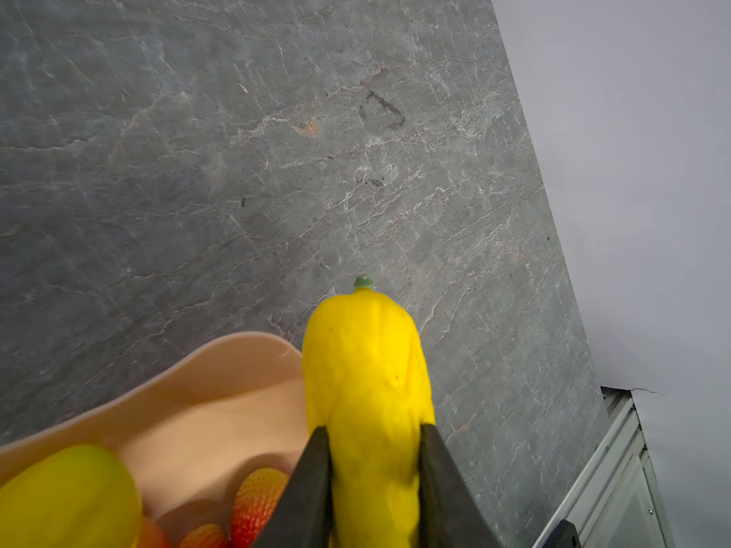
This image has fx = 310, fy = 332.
Depth difference? pixel <271, 175> vs. pixel <52, 458>. Use inches. approximately 4.6 inches
Find the distance between pixel <94, 218> and the camera. Use inches. approximately 6.3 inches
Please tell me the depth of pixel <135, 229> as seen from the camera. Use inches. approximately 6.6 inches
How far is pixel <720, 95> from where the picture was taken in inches? approximately 11.2 inches
Say whether pixel <55, 416> is located less than 9 inches from the camera that shot this. (Y/N) Y
In this image, is pixel <59, 181> over 3 inches away from the camera? (Y/N) Y
Can you measure pixel <94, 218> to pixel <59, 181> in inches? approximately 0.8 inches
